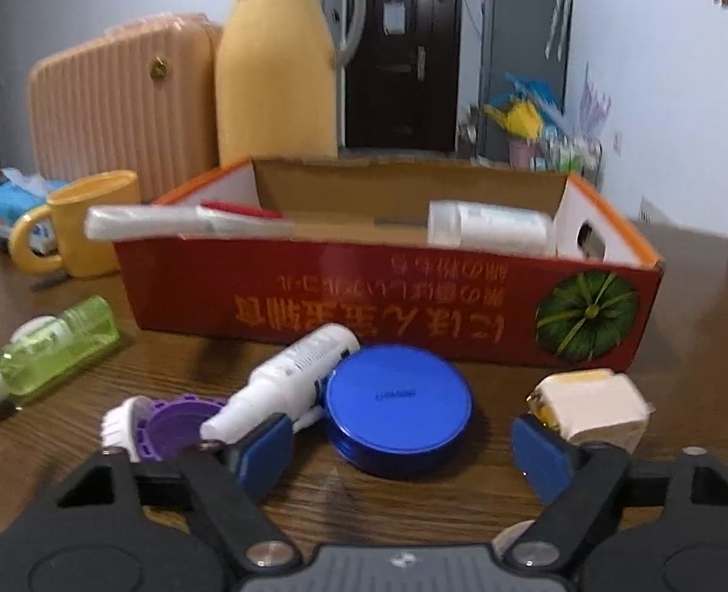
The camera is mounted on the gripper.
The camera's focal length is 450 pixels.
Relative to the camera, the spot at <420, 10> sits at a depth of 388.3 centimetres.
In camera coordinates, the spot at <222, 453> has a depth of 10.1 centimetres.
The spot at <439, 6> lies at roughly 381.7 centimetres from the camera.
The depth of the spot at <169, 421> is 18.3 centimetres.
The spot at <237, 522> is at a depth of 6.4 centimetres.
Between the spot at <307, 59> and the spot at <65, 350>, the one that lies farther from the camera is the spot at <307, 59>.
